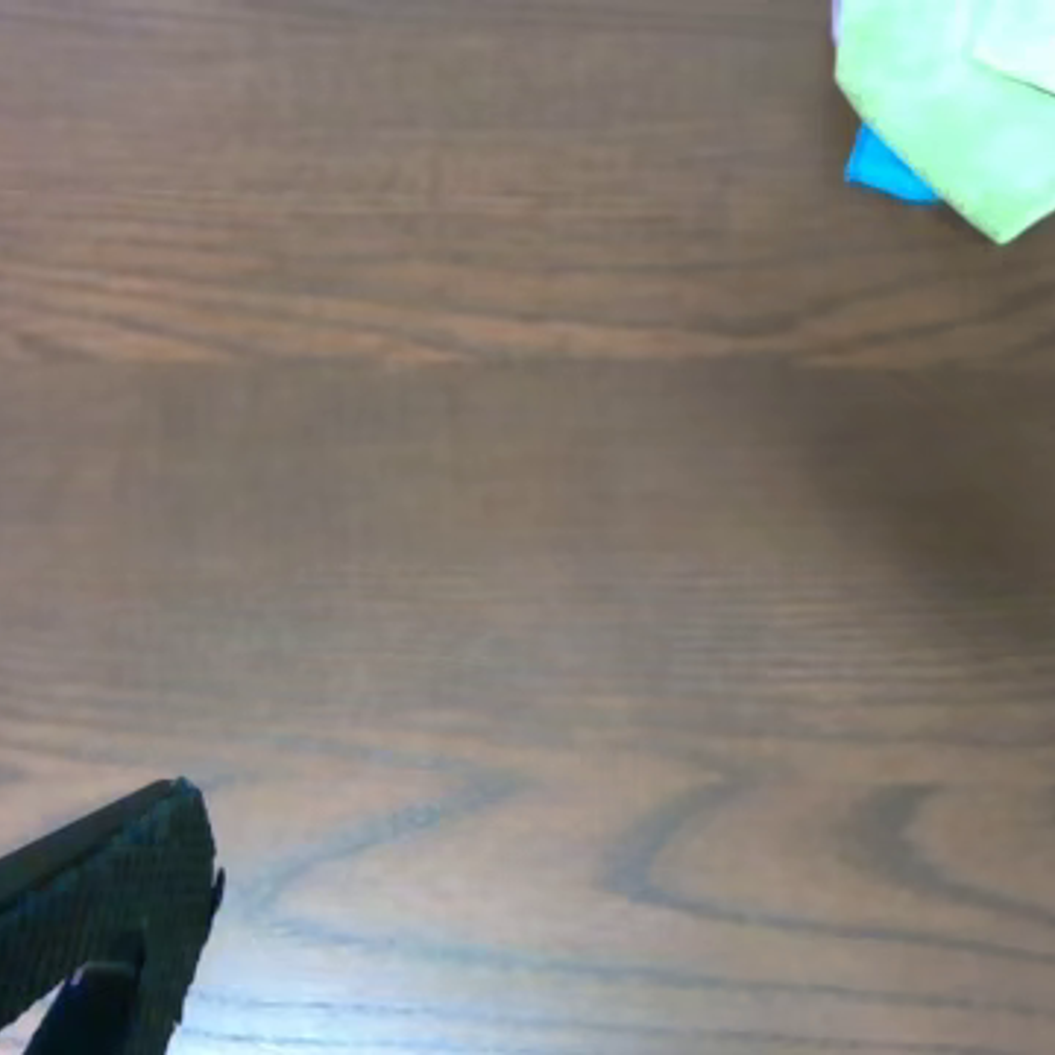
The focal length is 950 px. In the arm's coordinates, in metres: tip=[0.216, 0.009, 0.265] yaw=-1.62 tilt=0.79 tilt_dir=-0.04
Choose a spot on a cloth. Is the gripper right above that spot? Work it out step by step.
Cloth: at (989, 83)
Where the gripper would land: (672, 883)
Error right in the image ≈ 0.140 m
Error up in the image ≈ 0.335 m
Image right, in the arm's axes = (cos(yaw), sin(yaw)) = (cos(-1.62), sin(-1.62)) = (-0.049, -0.999)
Image up, in the arm's axes = (-sin(yaw), cos(yaw)) = (0.999, -0.049)
Move = error right × image right + error up × image up = 0.140 × (-0.049, -0.999) + 0.335 × (0.999, -0.049) = (0.328, -0.156) m
New position = tip + move = (0.216, 0.009) + (0.328, -0.156) = (0.544, -0.147) m
Distance to move = √(0.328² + (-0.156)²) = 0.363 m
Lined up (within 0.02 m)? 0.363 ≥ 0.02, so no
